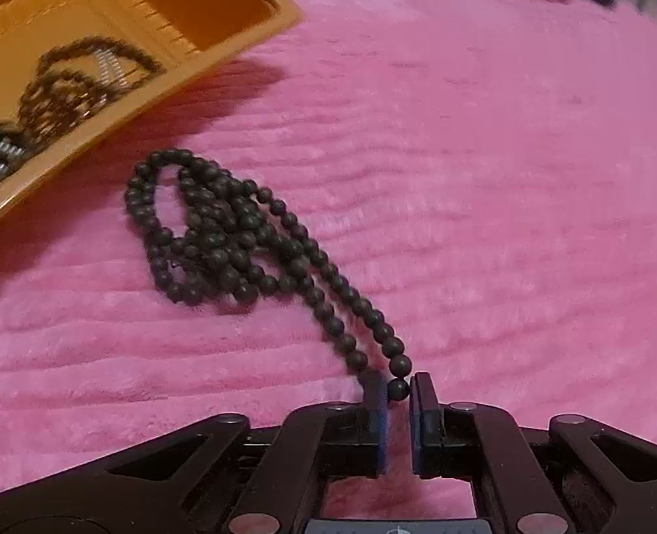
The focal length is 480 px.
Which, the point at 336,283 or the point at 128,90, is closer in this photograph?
the point at 336,283

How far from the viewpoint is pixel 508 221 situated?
24.1 centimetres

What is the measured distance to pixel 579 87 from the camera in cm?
36.9

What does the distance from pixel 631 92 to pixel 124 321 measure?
18.25 inches

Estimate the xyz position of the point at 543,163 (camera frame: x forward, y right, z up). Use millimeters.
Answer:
(281, 132, 65)

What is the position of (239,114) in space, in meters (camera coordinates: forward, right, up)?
(0.271, -0.053, 0.086)

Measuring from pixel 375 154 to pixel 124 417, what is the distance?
18.2 cm

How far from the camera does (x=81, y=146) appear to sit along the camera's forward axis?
182 mm

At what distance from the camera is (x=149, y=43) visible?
0.951 feet

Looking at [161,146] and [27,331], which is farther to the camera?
[161,146]

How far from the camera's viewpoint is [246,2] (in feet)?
0.910

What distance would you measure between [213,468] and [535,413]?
5.62 inches

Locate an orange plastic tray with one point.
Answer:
(241, 29)

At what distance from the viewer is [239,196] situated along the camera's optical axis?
208 millimetres

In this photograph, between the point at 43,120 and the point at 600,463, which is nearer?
the point at 600,463

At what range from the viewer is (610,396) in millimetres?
180

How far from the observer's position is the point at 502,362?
7.34 inches

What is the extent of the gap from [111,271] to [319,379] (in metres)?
0.097
